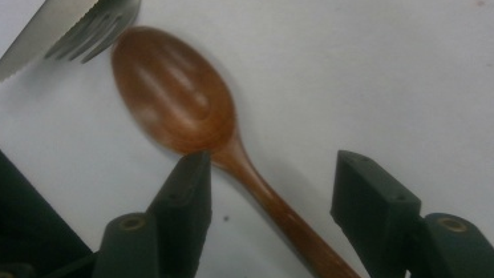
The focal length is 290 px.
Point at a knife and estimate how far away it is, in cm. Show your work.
Location: (65, 7)
Edge pixels: (27, 24), (49, 46)
Size in pixels = √((49 − 27)² + (46 − 24)²) = 31 px
Actual size ≈ 1.3 cm
Depth = focal length × actual size / size in pixels = 290 × 1.3 / 31 = 12.2 cm
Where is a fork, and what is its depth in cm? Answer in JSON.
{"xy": [113, 13], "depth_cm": 13.6}
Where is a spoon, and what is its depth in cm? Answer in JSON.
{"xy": [175, 95], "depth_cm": 10.5}
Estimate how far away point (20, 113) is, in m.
0.139
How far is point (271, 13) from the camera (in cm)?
14.3
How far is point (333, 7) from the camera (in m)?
0.143
